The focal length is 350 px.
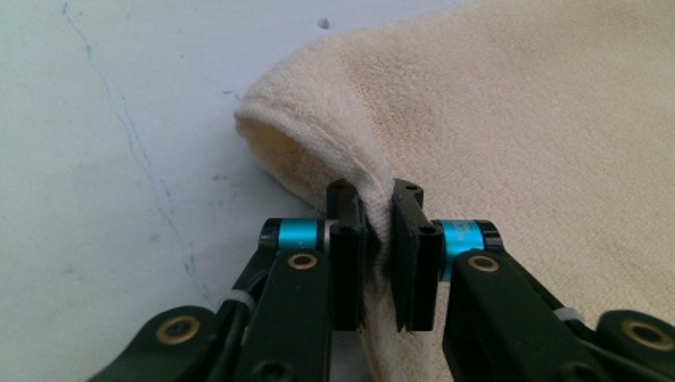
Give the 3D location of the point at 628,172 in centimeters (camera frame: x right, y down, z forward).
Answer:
(12.6, -0.8, 14.9)

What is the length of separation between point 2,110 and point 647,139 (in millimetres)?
253

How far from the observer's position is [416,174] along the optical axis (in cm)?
11.3

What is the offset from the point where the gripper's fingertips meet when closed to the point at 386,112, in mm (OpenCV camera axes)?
(7, -35, 7)

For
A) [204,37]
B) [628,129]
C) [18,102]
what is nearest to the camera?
[18,102]

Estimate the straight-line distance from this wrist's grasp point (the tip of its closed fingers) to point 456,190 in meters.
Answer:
0.037

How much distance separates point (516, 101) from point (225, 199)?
0.429 ft

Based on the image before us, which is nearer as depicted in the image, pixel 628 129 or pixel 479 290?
pixel 479 290

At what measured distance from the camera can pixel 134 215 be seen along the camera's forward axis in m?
0.100

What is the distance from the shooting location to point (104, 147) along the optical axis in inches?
4.22

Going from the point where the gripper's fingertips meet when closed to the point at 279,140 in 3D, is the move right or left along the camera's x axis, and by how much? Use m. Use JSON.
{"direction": "left", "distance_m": 0.026}

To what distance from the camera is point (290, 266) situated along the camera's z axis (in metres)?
0.068

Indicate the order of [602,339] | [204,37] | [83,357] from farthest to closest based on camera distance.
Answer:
[204,37] → [83,357] → [602,339]

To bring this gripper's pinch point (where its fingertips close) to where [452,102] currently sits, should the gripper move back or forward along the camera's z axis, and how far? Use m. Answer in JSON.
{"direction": "forward", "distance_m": 0.030}

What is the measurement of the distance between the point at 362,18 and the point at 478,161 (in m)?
0.086

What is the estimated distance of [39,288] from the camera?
0.286 ft

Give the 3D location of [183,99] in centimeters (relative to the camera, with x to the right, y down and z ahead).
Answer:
(-5.4, -3.2, 12.1)

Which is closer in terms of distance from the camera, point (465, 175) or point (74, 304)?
point (74, 304)

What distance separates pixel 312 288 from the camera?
0.062m

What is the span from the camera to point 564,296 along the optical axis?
11.7 cm

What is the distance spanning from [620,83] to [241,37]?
0.188m

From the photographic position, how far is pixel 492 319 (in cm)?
5.6

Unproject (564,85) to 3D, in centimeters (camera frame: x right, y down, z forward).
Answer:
(10.9, -5.1, 16.6)

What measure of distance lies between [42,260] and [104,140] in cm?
3.9

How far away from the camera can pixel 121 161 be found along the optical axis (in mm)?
106

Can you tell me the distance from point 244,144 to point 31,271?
6.6 centimetres
